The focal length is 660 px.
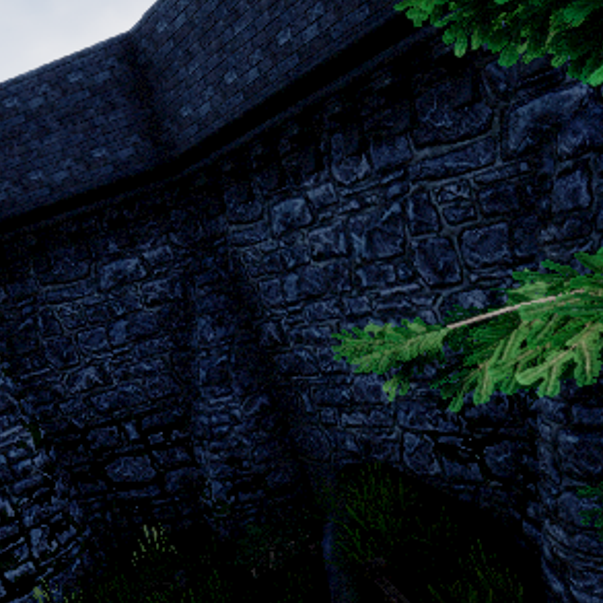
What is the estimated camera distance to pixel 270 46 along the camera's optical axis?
10851mm

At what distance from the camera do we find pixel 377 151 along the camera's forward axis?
410 inches

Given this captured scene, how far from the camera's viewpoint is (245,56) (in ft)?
37.2

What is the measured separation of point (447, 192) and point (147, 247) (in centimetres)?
733

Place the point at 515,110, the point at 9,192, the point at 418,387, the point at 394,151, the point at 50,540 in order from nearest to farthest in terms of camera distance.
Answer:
1. the point at 515,110
2. the point at 394,151
3. the point at 418,387
4. the point at 50,540
5. the point at 9,192

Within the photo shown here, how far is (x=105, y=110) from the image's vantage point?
547 inches

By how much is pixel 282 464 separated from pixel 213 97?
716cm

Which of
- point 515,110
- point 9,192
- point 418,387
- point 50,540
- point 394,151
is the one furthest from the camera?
point 9,192

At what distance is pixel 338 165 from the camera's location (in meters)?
11.1

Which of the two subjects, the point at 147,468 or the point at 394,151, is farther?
the point at 147,468

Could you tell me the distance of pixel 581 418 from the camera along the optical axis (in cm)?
748

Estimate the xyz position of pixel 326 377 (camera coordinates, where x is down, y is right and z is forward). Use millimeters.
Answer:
(1532, 437, 12583)

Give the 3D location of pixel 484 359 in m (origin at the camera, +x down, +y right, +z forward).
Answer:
(0.26, 0.75, 2.80)

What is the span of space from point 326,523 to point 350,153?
21.0 feet

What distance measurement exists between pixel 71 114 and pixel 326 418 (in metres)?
8.14

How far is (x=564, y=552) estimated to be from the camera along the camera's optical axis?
7649 millimetres

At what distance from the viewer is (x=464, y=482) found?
34.8 ft

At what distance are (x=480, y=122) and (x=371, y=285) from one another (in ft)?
10.1

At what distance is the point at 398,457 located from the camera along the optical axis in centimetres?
1163

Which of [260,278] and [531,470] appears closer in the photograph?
[531,470]

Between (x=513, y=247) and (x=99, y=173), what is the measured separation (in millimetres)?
8774

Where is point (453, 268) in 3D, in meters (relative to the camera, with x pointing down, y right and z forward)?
(-0.38, 2.13, 9.86)

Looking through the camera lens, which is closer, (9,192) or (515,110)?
(515,110)
